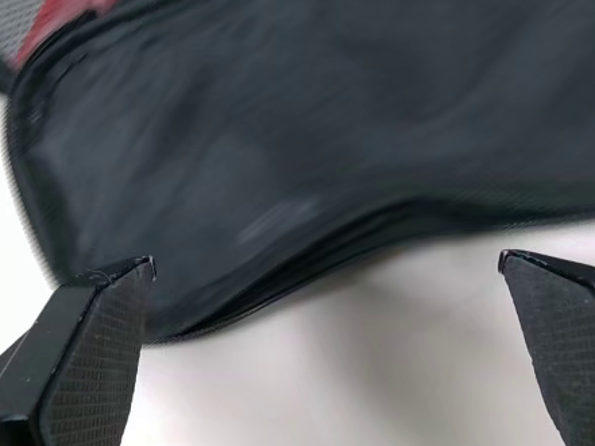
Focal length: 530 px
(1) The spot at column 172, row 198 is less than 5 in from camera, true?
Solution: no
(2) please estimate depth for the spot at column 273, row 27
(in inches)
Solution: 7.3
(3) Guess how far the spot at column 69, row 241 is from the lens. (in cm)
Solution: 17.0
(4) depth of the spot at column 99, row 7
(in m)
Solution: 0.200
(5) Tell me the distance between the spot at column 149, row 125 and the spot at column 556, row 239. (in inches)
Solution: 5.1
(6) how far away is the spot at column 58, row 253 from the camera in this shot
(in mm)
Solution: 167
